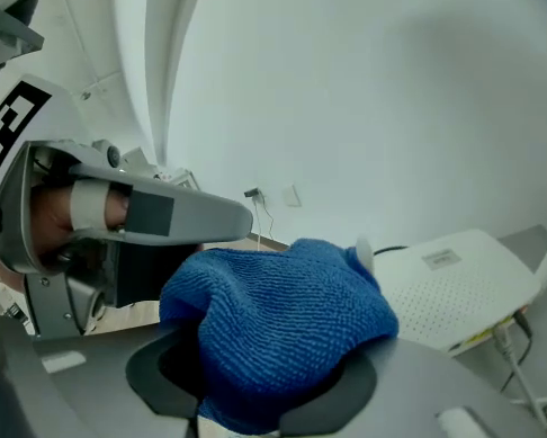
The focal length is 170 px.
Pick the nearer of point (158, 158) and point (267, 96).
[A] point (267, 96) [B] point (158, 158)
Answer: [A] point (267, 96)
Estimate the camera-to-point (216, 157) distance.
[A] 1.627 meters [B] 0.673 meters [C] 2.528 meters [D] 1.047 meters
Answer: [D] 1.047 meters
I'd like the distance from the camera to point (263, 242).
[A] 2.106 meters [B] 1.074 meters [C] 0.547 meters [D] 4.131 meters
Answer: [B] 1.074 meters
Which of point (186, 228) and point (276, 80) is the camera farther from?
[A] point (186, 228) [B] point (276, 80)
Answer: [B] point (276, 80)
